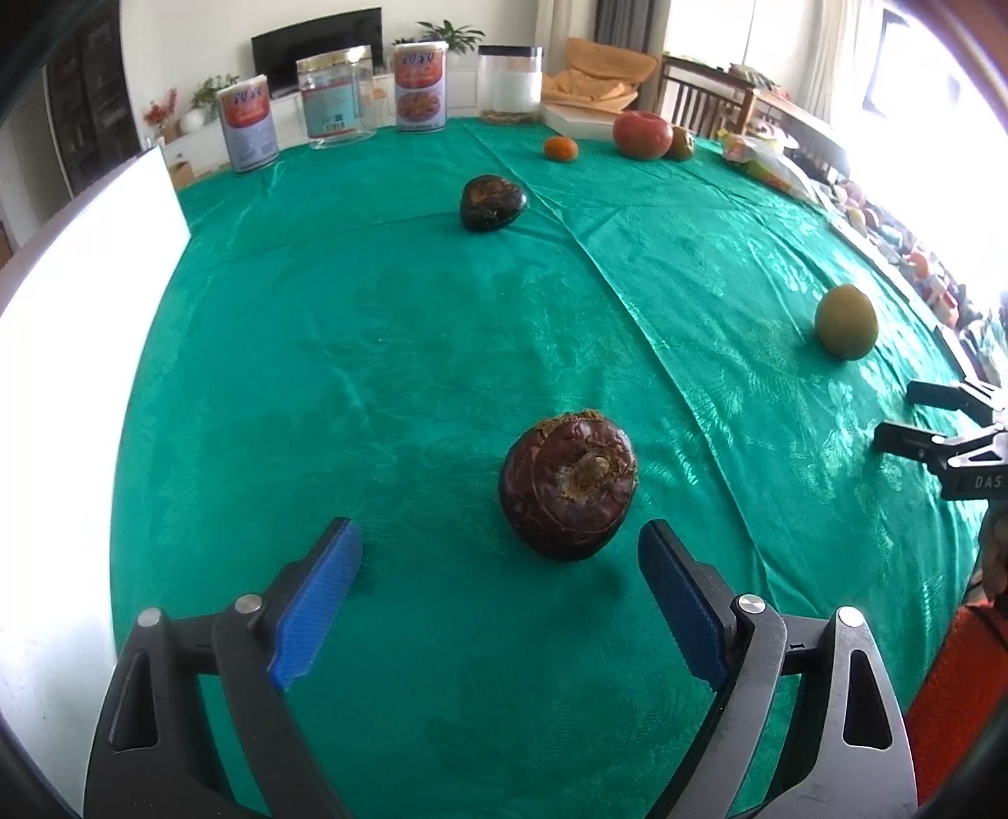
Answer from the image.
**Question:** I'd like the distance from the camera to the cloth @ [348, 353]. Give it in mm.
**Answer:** 160 millimetres

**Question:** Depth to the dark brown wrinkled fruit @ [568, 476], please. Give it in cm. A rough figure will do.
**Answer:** 11 centimetres

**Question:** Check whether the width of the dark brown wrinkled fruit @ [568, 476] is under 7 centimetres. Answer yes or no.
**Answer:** yes

